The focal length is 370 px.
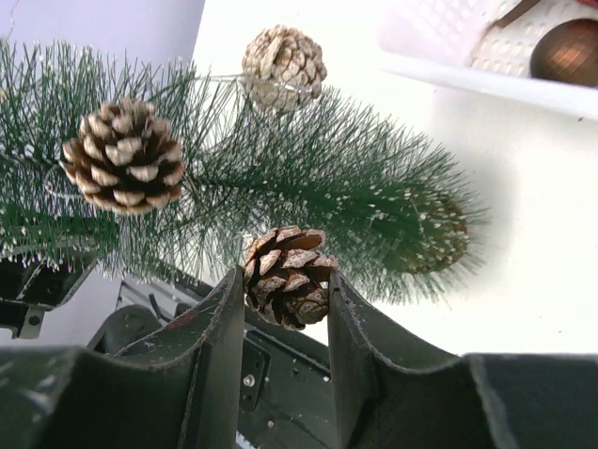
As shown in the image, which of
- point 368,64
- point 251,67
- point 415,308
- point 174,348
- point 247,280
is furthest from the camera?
point 368,64

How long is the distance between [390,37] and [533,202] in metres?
0.16

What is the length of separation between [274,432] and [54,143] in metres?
0.37

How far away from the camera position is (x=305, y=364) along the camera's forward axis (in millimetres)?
389

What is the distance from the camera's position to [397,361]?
0.209 feet

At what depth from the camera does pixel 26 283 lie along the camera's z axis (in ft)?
0.71

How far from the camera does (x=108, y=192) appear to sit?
12.2cm

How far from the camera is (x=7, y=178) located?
0.503 feet

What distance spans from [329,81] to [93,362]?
0.43 meters

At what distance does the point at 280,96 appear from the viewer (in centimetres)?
17.9

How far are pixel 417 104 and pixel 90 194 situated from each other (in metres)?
0.31

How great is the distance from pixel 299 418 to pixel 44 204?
323mm

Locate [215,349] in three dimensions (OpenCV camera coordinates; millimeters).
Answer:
(-17, 25, 73)

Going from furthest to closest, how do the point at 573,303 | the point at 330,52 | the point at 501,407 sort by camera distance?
the point at 330,52 > the point at 573,303 > the point at 501,407

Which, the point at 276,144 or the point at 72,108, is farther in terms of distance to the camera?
the point at 276,144

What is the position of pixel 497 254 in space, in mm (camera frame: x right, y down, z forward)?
(155, 23, 284)

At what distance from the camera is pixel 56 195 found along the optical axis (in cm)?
15.9

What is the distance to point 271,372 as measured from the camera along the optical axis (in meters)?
0.41

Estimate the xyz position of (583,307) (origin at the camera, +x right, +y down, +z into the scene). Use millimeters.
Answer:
(192, 56, 245)

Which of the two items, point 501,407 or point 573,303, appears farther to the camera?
point 573,303

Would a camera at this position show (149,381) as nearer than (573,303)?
Yes

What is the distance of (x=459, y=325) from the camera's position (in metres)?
0.29

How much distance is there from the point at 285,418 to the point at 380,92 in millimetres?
356
